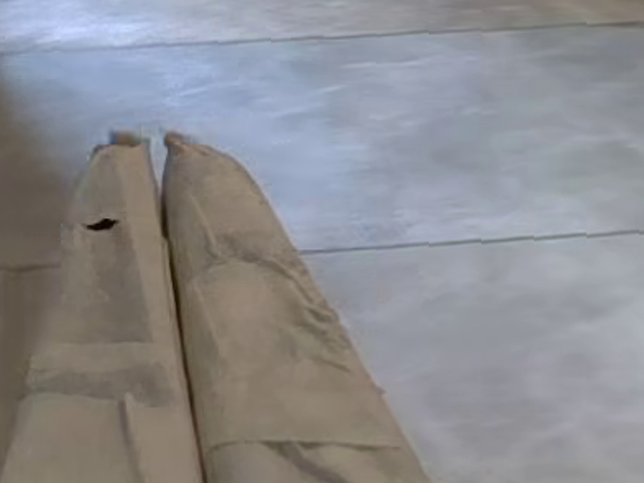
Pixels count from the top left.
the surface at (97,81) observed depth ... 4.2 feet
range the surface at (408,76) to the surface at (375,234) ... 0.9 feet
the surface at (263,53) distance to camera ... 4.5 feet
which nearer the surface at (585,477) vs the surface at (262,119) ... the surface at (585,477)
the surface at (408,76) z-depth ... 4.5 feet
